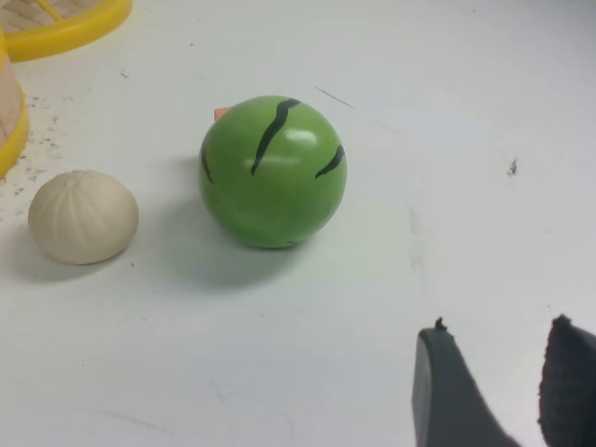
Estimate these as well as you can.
(1) So which is further, the spot at (377, 84) or the spot at (557, 25)? Use a full sentence.
Solution: Between the spot at (377, 84) and the spot at (557, 25), the greater distance from the camera belongs to the spot at (557, 25).
(2) Estimate how far from the lens the spot at (523, 164) is. Use metres. Use a full sentence.
Solution: In camera coordinates, the spot at (523, 164) has a depth of 0.366 m.
(3) How far does the spot at (569, 241) lie from the point of view of this shot (metres)? Use a full sentence.
Solution: The estimated depth of the spot at (569, 241) from the camera is 0.314 m.
(4) Say which is more distant from the camera: the spot at (238, 48) or the spot at (497, 139). Use a full sentence.
Solution: Measured from the camera, the farther of the spot at (238, 48) and the spot at (497, 139) is the spot at (238, 48).
(5) At what distance from the camera does the spot at (492, 38) appear (metres)? Use a full sentence.
Solution: The camera is separated from the spot at (492, 38) by 0.502 m.
(6) dist the spot at (238, 48) to the spot at (497, 139) (metres)? Use a full sentence.
Solution: Taking depth into account, the spot at (238, 48) and the spot at (497, 139) are 0.221 m apart.
